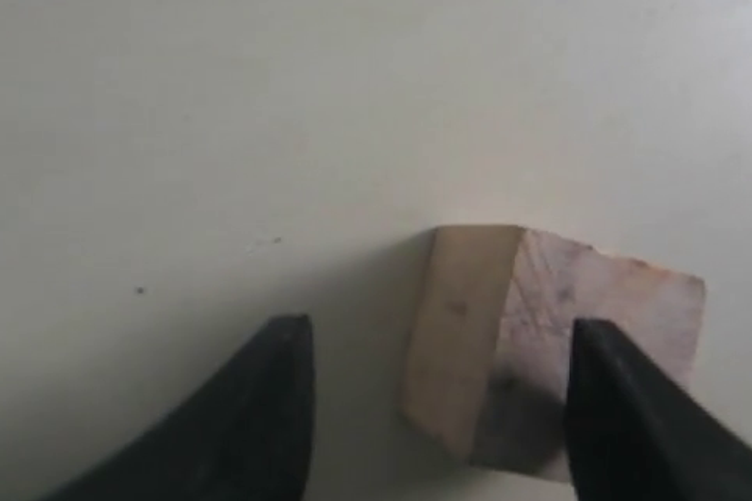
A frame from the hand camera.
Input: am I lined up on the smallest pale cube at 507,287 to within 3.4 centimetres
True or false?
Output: True.
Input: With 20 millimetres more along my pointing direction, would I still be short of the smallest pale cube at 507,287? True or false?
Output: False.
